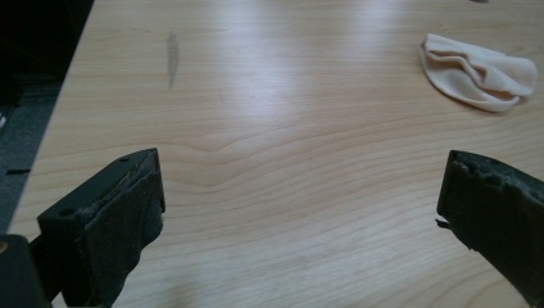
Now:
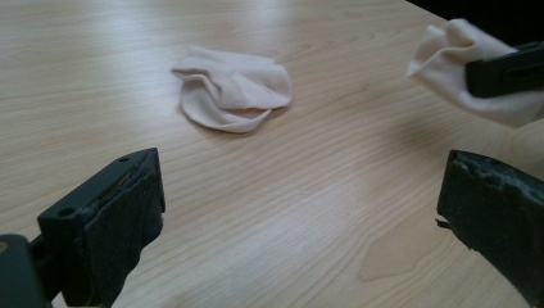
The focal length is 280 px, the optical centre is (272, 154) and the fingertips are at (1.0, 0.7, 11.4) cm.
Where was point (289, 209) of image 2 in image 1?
out of view
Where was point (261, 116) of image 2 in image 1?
[513, 100]
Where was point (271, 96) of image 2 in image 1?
[518, 85]
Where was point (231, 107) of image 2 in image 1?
[491, 87]
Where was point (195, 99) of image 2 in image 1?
[448, 77]
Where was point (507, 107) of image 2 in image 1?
out of view
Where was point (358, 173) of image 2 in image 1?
out of view
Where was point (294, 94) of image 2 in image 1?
[536, 87]
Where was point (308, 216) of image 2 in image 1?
out of view
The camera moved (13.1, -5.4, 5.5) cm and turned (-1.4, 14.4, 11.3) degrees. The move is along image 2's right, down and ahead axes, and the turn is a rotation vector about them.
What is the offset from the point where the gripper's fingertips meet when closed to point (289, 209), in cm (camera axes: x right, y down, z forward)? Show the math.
In image 1: out of view, so can't triangulate
Depth ≈ 16.7 cm
Right of the camera = (x − centre x) × depth ÷ focal length = (289 − 272) × 16.7 ÷ 280 = 1.0 cm
Down from the camera = (y − centre y) × depth ÷ focal length = (209 − 154) × 16.7 ÷ 280 = 3.3 cm
Offset = (right, down, depth) − fingertips = (1.0, 3.3, 16.7) − (1.0, 0.7, 11.4) = (0.0, 2.6, 5.3) cm
Would the fingertips close on that exact spot? no
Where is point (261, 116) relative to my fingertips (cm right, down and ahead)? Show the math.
In image 1: (513, 100)
Lens distortion: small
Without the rotation = (513, 100) rotated by (1.4, -14.4, -11.3) degrees = (399, 68)
Disparity in x = 399 − 261 = 138 px
Pixels from centre = 399 − 272 = 127 px
Depth = (focal length × move right − pixels from centre × move ahead) ÷ disparity = (280 × 13.1 − 127 × 5.5) ÷ 138 = (3668 − 698.5) ÷ 138 = 2969.5 ÷ 138 = 21.5 cm
Right of the camera = (x − centre x) × depth ÷ focal length = (261 − 272) × 21.5 ÷ 280 = -0.8 cm
Down from the camera = (y − centre y) × depth ÷ focal length = (116 − 154) × 21.5 ÷ 280 = -2.9 cm
Offset = (right, down, depth) − fingertips = (-0.8, -2.9, 21.5) − (1.0, 0.7, 11.4) = (-1.8, -3.6, 10.1) cm
Would the fingertips close on that exact spot? no
